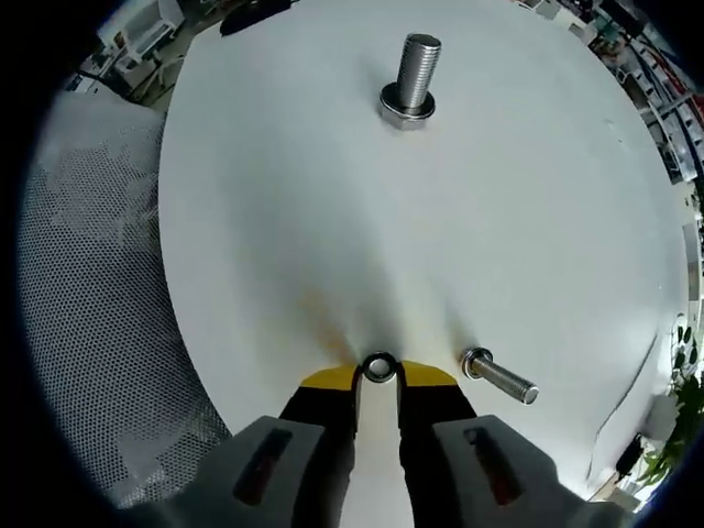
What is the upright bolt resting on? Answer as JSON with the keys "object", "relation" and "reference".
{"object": "upright bolt", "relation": "on", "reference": "white table"}

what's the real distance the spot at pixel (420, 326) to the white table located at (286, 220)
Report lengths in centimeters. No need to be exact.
About 10 cm, straight-line.

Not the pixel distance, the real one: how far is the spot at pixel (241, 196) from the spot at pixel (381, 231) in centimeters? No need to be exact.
Best guess: 9 cm.

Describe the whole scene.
A two-fingered gripper with yellow tips reaches over a white table, with a small round metal piece between its fingertips. One metal bolt stands upright on its head on the table, and another lies on its side. A grey mesh-patterned surface is on the left, and a cluttered room and some green leaves show around the edges.

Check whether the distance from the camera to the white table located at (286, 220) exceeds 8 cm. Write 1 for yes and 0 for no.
1

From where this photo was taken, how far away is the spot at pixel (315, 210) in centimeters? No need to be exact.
Somewhere near 13 cm.

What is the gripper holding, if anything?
A small metal ring or nut

